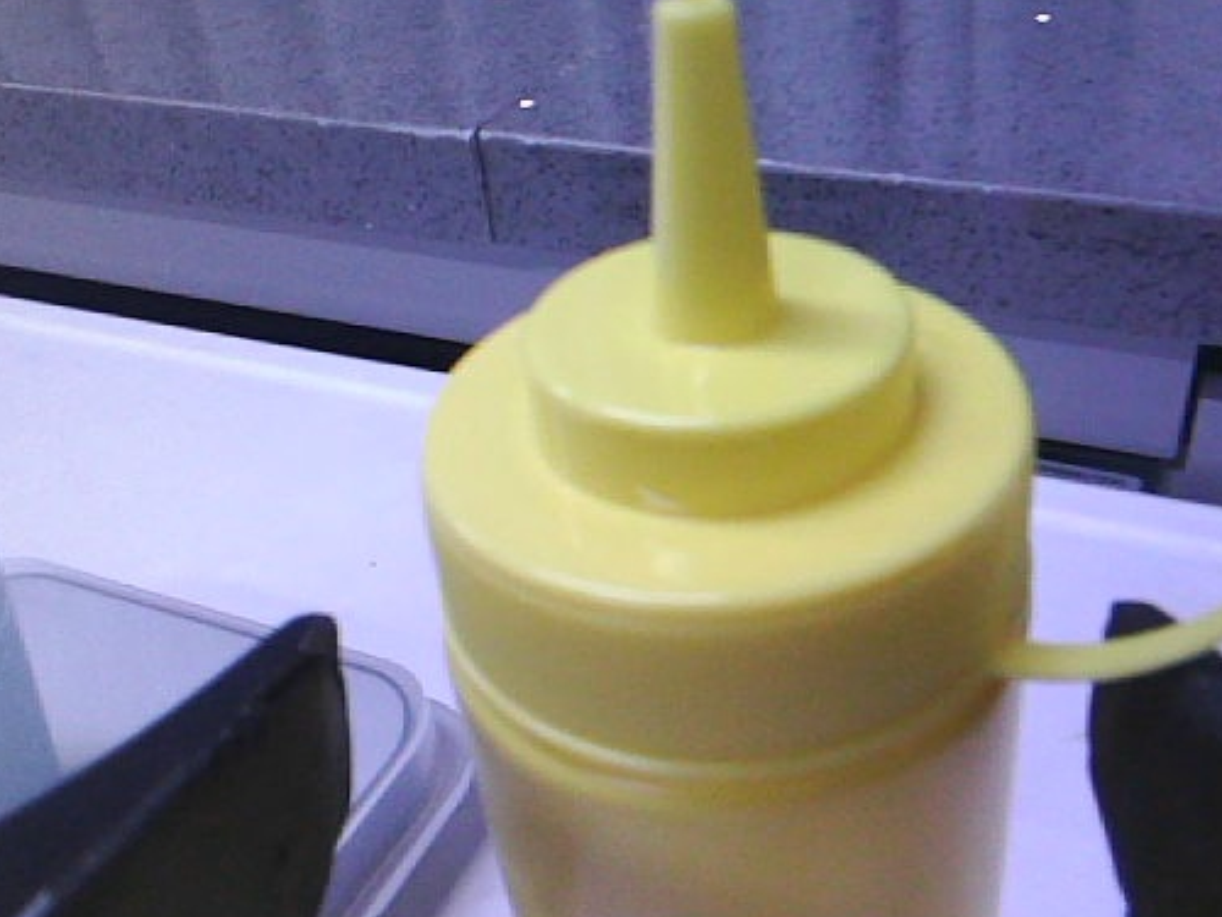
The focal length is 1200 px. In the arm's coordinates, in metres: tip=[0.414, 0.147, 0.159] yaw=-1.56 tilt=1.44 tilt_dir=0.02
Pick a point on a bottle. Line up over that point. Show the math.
Bottle: at (731, 480)
Spot straight below the gripper: (751, 698)
Offset right in the image ≈ 0.000 m
Offset up in the image ≈ -0.001 m
Image right, in the arm's axes = (cos(yaw), sin(yaw)) = (cos(-1.56), sin(-1.56)) = (0.011, -1.000)
Image up, in the arm's axes = (-sin(yaw), cos(yaw)) = (1.000, 0.011)
Move = offset right × image right + offset up × image up = 0.000 × (0.011, -1.000) + (-0.001) × (1.000, 0.011) = (-0.001, 0.000) m
New position = tip + move = (0.414, 0.147) + (-0.001, 0.000) = (0.413, 0.147) m
Length of the move = √((-0.001)² + 0.000²) = 0.001 m
Lined up to begin with (within 0.02 m)? 0.001 < 0.02, so yes
